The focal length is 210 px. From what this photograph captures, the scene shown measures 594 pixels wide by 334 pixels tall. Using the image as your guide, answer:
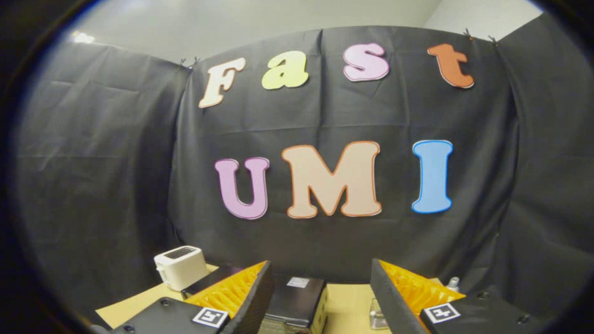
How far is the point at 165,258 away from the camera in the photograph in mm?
651

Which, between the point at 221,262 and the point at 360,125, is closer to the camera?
the point at 360,125

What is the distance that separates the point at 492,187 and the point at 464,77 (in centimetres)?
55.5

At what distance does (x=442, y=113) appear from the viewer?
631 mm

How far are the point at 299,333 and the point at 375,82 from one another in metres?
0.95

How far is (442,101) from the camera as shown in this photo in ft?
2.06

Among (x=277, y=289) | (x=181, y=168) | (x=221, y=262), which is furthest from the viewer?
(x=181, y=168)

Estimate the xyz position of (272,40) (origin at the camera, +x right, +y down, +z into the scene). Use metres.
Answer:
(-0.159, -0.776, 0.912)

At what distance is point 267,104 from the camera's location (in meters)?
0.88

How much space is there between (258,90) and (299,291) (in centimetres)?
91.3

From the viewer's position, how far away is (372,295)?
2.018 ft

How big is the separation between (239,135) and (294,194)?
400mm

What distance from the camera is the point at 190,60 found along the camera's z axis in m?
1.12

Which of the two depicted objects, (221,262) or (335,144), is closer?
(335,144)

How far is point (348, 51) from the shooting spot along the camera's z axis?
76.7 centimetres

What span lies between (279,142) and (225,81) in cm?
55.2

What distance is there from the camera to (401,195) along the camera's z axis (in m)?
0.68

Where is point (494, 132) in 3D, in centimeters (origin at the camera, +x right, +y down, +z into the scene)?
(79.1, -19.1, 54.3)

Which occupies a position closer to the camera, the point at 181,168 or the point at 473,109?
the point at 473,109

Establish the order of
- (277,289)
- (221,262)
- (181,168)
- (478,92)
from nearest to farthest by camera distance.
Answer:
1. (277,289)
2. (478,92)
3. (221,262)
4. (181,168)

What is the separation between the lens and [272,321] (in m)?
0.31

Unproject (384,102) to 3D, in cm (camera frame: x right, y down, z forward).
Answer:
(32.5, -28.8, 70.9)

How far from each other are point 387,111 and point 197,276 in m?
1.11
